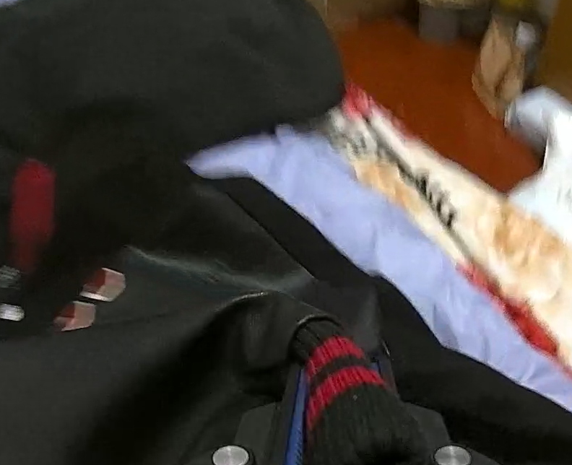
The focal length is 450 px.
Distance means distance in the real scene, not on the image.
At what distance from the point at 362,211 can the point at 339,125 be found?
0.24 m

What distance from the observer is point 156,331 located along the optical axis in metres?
0.15

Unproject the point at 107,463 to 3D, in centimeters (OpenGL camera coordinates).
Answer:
(-6.4, -7.7, -13.0)

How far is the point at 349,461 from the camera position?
0.07 metres

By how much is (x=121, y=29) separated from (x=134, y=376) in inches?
14.96

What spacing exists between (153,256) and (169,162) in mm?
88

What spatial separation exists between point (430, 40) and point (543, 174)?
890 mm

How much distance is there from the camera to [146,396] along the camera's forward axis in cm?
14.2

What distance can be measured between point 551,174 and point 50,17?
41.99 inches

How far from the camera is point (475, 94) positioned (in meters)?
1.36

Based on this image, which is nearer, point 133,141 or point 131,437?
point 131,437

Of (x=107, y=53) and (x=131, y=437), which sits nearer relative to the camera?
(x=131, y=437)

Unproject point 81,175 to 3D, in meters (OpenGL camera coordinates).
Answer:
(-0.182, 0.053, -0.365)

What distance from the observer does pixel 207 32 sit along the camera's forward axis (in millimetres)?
428

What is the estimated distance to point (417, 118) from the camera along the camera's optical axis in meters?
1.28

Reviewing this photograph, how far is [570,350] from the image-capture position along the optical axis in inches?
12.50

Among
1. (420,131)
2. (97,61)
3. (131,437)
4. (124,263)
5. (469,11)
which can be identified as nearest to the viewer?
(131,437)

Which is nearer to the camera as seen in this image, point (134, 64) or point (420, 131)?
point (134, 64)

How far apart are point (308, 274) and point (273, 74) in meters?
0.24

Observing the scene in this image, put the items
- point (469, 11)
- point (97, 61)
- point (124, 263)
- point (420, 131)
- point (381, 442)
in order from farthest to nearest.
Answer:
point (469, 11)
point (420, 131)
point (97, 61)
point (124, 263)
point (381, 442)

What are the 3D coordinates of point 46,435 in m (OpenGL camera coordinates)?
(-0.088, -0.069, -0.130)

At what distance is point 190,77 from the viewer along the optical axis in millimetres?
416

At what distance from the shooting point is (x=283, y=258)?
342 millimetres
